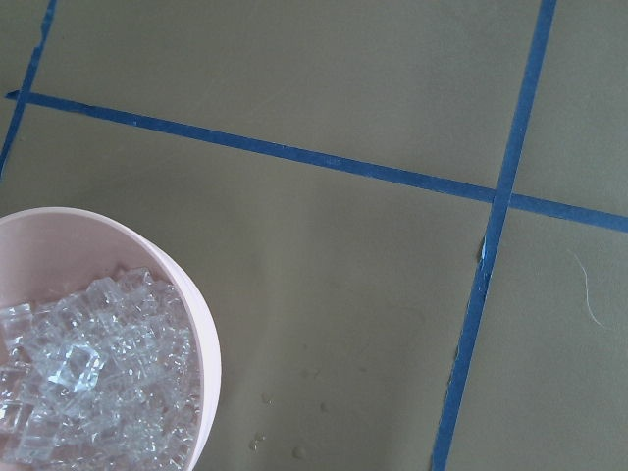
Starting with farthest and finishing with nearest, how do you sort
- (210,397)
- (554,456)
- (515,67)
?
(515,67), (554,456), (210,397)

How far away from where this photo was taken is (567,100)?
0.313m

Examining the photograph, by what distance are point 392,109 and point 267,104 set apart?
96 millimetres

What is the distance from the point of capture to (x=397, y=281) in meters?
0.320

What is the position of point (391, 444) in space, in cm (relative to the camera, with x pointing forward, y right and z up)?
(30.9, 5.2, -14.3)

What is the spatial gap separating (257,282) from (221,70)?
0.172 metres

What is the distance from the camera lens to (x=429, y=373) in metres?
0.310

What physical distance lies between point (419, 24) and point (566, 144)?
0.450ft

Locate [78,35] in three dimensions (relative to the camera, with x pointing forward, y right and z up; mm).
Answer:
(391, -204, 172)

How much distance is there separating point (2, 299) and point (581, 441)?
0.401 m

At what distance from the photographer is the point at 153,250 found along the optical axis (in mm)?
254

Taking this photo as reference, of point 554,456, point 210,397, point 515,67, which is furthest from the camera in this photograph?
point 515,67

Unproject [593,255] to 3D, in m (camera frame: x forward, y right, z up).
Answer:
(0.300, 0.184, -0.014)

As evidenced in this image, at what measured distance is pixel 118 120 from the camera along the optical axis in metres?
0.375

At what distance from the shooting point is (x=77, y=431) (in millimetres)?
299

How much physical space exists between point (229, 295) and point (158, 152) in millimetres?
130

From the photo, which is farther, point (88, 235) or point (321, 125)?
point (321, 125)

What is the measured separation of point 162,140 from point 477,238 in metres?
0.253

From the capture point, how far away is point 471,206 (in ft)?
1.040

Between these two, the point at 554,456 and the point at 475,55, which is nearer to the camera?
the point at 554,456

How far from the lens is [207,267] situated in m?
0.347

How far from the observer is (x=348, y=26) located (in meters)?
0.348

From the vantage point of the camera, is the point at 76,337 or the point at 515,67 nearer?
the point at 76,337
